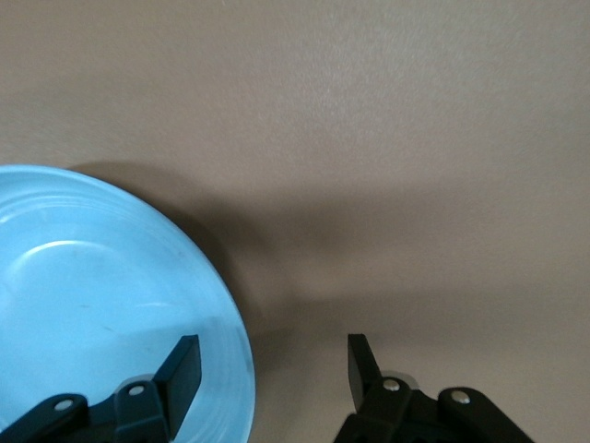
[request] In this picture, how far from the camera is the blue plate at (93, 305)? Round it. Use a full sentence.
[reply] The camera is separated from the blue plate at (93, 305) by 7 inches.
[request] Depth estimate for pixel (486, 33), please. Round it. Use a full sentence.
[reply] Relative to the camera, pixel (486, 33) sits at a depth of 6 inches.
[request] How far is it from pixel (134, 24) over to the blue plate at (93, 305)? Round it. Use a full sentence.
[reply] Measured point to point, pixel (134, 24) and the blue plate at (93, 305) are 5 inches apart.
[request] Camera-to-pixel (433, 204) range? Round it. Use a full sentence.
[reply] Pixel (433, 204) has a depth from the camera of 6 inches.
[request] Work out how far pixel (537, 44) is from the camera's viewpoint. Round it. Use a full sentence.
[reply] Relative to the camera, pixel (537, 44) sits at a depth of 6 inches.
